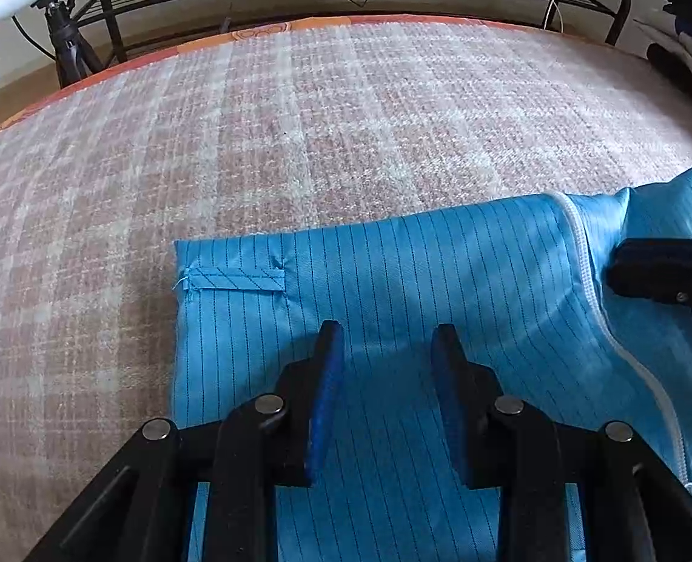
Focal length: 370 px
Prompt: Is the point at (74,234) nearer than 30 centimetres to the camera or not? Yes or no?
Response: yes

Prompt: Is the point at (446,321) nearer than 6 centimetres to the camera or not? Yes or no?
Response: no

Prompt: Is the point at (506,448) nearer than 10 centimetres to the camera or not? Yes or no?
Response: yes

